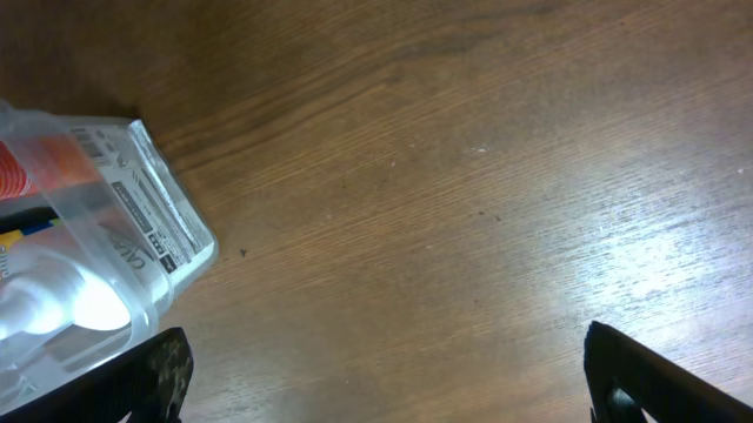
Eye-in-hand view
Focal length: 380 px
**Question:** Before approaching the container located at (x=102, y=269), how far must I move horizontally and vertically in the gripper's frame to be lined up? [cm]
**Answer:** Left 12.2 centimeters, down 2.4 centimeters.

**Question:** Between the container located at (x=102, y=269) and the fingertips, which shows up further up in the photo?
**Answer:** The container located at (x=102, y=269).

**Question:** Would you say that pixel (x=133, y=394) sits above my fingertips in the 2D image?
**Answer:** No.

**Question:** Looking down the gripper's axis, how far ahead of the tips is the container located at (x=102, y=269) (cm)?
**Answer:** 7.1 centimeters.

